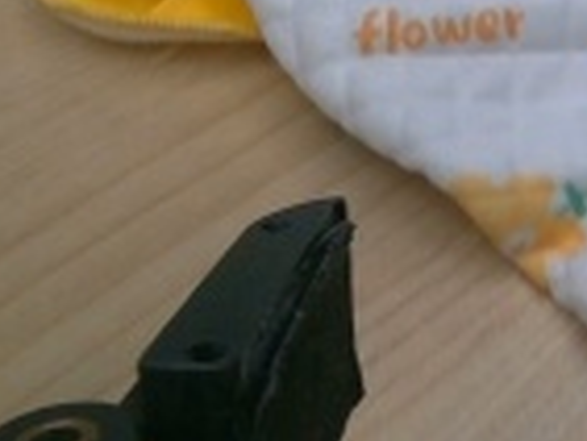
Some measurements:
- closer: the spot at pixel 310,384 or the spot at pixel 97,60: spot at pixel 310,384
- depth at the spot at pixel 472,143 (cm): 16.2
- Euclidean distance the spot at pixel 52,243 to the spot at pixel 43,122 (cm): 3.2
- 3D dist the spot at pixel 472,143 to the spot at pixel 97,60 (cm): 9.3
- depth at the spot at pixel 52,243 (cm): 18.8
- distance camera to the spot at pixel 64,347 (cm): 17.4
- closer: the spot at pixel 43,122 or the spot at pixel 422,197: spot at pixel 422,197
